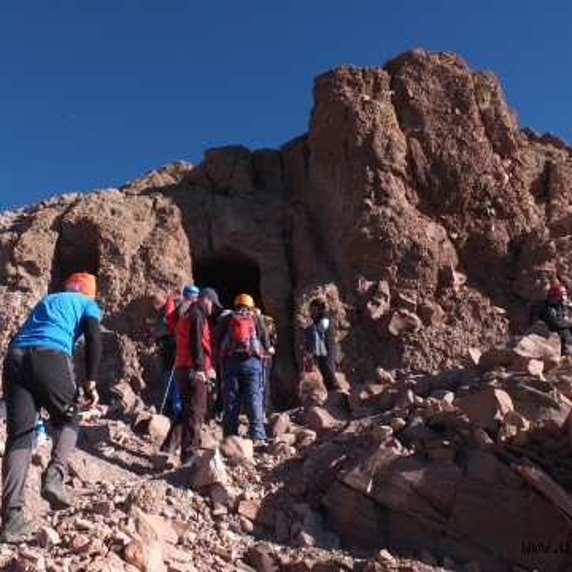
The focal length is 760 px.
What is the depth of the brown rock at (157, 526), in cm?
488.9
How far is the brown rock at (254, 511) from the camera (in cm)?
539.8
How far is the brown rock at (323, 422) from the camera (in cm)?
766.8
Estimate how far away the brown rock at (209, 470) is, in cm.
566.8
